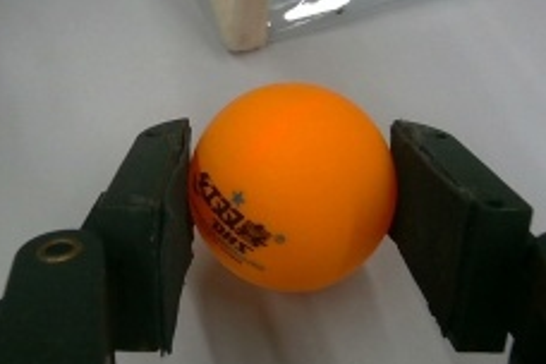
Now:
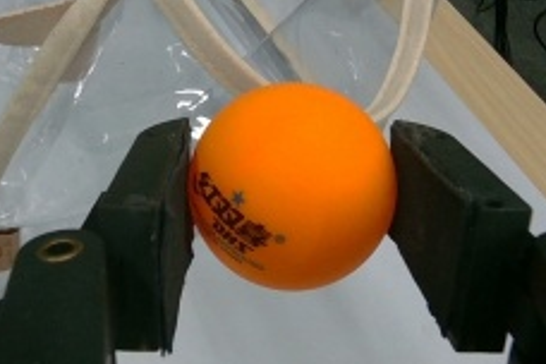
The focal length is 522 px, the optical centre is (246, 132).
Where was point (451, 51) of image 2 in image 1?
out of view
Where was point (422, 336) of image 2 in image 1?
out of view
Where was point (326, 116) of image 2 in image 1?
moved
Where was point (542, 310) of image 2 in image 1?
on the gripper
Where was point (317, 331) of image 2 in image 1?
out of view
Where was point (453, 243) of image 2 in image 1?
on the gripper
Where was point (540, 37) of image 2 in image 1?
out of view
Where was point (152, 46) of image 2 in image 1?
out of view
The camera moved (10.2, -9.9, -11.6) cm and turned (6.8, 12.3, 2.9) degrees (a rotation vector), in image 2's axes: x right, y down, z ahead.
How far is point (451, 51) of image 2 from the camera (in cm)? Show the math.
In image 1: out of view, so can't triangulate
Depth ≈ 46.7 cm
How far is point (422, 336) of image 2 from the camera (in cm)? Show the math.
In image 1: out of view, so can't triangulate
Depth ≈ 29.5 cm
